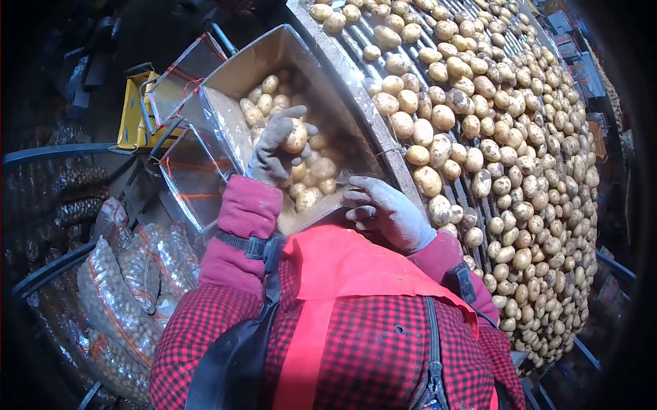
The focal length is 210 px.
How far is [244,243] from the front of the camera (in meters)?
0.309

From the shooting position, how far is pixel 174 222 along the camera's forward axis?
1047 millimetres

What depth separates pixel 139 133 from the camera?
477mm

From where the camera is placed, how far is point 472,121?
1.048ft

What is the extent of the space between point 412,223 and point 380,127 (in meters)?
0.164

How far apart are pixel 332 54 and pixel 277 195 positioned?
0.897 feet

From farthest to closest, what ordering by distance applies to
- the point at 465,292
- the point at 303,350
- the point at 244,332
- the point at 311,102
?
the point at 311,102 → the point at 465,292 → the point at 244,332 → the point at 303,350

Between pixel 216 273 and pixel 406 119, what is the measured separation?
0.404 meters

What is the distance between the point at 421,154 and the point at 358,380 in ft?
1.132

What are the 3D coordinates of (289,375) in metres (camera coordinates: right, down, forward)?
(-0.022, 0.111, 0.105)

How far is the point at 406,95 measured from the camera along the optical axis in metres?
0.325

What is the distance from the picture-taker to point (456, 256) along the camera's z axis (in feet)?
0.896

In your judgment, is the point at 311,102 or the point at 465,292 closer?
the point at 465,292

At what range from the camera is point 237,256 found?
0.291 metres

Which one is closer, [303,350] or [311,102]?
[303,350]

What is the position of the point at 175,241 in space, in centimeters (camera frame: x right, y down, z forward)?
(-83.9, 19.1, 97.7)

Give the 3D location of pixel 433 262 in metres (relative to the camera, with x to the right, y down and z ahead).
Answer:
(0.167, 0.083, 0.280)

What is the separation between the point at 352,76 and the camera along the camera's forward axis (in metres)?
0.318

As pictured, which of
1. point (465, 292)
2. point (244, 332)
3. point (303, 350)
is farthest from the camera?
point (465, 292)

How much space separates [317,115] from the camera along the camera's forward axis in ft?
1.634

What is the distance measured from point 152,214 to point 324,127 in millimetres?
1398

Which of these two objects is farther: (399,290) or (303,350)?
(399,290)

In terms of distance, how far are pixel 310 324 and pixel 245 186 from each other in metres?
0.224
